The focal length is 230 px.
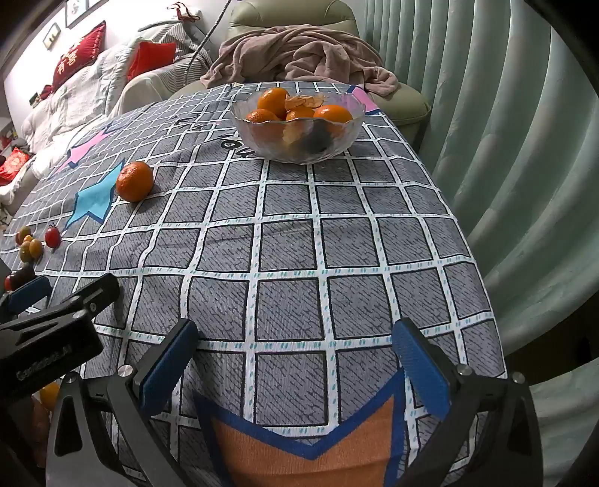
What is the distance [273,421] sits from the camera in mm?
86

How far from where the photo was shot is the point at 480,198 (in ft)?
1.513

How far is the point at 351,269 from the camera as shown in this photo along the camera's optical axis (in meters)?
0.133

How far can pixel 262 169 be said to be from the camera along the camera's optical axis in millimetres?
193

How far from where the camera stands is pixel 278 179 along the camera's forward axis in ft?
0.602

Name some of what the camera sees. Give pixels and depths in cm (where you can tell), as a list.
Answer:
- curtain [505,131]
- bowl [348,139]: 17.4 cm

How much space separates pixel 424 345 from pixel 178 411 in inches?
4.69

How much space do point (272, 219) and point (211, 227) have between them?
44 millimetres

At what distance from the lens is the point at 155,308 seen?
0.118 metres

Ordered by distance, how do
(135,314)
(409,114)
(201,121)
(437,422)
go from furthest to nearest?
(409,114) → (201,121) → (135,314) → (437,422)

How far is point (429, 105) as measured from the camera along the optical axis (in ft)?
1.958

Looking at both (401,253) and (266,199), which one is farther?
(266,199)

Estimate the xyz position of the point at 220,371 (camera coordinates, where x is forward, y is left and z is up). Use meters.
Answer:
(0.100, 0.036, -0.057)

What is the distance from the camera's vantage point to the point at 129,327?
10.9 cm

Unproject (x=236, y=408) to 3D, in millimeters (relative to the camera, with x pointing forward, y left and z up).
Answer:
(89, 27, -72)

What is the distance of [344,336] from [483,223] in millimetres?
597

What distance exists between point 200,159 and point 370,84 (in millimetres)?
734

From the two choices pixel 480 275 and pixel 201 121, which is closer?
pixel 480 275
